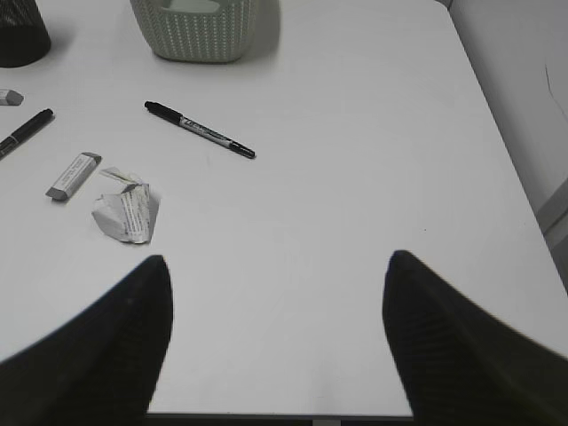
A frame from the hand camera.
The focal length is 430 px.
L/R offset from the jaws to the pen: 8 centimetres to the left
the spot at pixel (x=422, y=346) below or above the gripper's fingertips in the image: below
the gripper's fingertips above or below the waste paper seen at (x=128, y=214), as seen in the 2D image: below
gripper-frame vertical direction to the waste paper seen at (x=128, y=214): down
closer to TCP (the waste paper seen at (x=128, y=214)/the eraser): the waste paper
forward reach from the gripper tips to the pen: 35 centimetres
